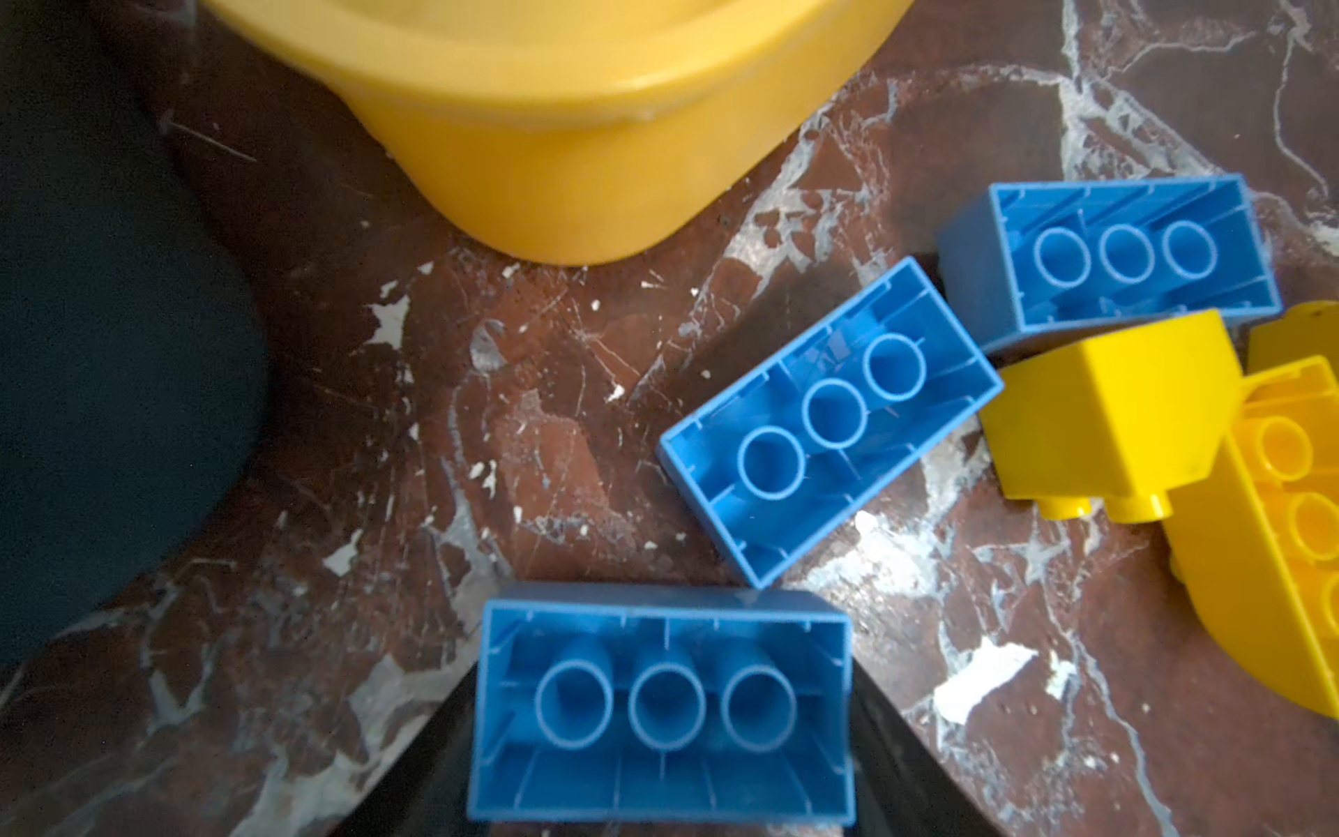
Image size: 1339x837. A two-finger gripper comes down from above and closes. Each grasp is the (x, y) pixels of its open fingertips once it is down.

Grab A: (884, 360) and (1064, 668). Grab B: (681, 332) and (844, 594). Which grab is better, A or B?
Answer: B

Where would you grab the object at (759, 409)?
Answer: [[737, 323], [875, 532]]

